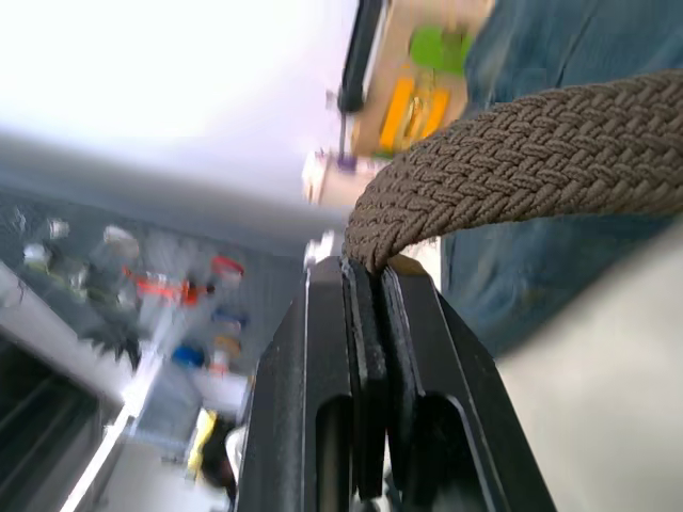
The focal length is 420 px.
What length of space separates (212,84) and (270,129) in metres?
0.13

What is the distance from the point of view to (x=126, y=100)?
0.82m

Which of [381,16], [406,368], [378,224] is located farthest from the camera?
[381,16]

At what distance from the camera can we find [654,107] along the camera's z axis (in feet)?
0.23

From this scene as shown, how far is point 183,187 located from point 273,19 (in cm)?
47.0

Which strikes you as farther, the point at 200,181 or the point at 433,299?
the point at 200,181

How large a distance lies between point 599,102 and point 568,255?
152 millimetres

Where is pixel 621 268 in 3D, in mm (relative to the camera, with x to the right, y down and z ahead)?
(131, 11, 183)

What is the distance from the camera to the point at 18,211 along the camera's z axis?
105.3 centimetres

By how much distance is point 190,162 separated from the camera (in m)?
0.91

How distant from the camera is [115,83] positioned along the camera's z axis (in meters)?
0.80

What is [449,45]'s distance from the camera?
48.3cm

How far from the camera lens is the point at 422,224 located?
77 mm

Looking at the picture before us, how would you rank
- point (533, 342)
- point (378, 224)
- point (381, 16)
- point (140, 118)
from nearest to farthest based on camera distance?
point (378, 224) → point (533, 342) → point (381, 16) → point (140, 118)

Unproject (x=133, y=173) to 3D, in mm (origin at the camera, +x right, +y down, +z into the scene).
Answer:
(-480, -171, 961)

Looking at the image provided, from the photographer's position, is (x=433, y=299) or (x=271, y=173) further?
(x=271, y=173)

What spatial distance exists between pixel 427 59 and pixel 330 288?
0.50 m

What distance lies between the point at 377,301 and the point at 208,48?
2.494ft

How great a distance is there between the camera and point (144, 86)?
2.586 feet

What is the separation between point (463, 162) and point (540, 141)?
0.044ft

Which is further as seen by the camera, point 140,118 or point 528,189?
point 140,118

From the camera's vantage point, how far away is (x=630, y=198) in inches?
2.74

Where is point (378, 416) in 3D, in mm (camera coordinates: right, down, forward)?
(6, 26, 61)
